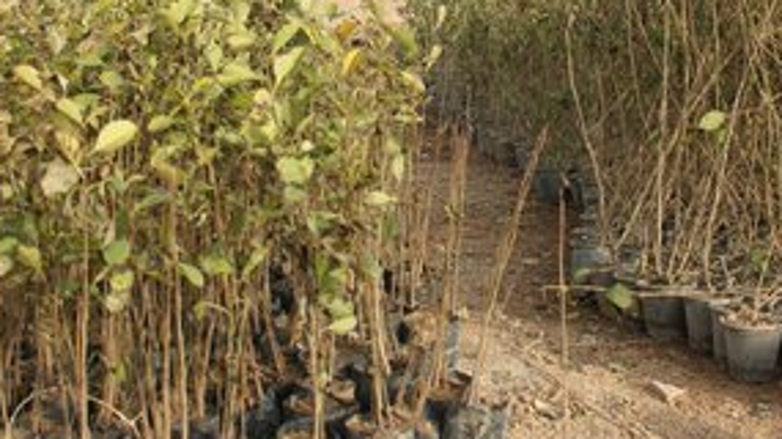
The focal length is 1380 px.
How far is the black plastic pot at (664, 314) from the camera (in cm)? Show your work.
Opposite edges: (661, 289), (661, 339)
Physical span ~ 15.0 cm
Apparent span = 339 - 289 = 50 px
Distance from the camera = focal length * physical span / apparent span = 1380 * 15.0 / 50 = 414.0 cm
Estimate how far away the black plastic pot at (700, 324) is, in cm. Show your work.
Opposite edges: (698, 294), (698, 353)
Physical span ~ 17.3 cm
Apparent span = 353 - 294 = 59 px
Distance from the camera = focal length * physical span / apparent span = 1380 * 17.3 / 59 = 404.6 cm
